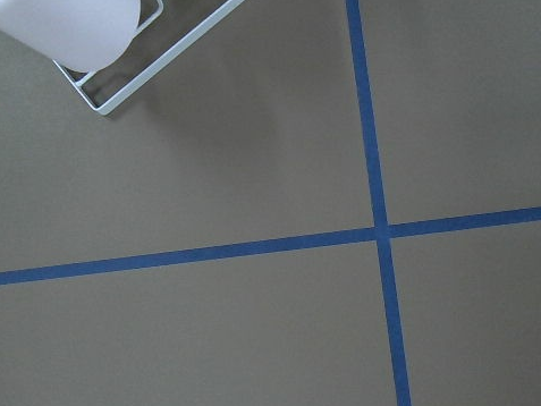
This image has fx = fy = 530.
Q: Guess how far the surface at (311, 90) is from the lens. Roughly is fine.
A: 411 millimetres.
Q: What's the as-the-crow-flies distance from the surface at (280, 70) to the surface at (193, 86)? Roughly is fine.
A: 70 millimetres.
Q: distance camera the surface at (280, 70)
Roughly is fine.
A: 415 millimetres.
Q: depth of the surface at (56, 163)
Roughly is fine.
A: 425 millimetres.
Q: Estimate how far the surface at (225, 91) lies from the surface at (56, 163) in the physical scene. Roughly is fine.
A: 148 millimetres.
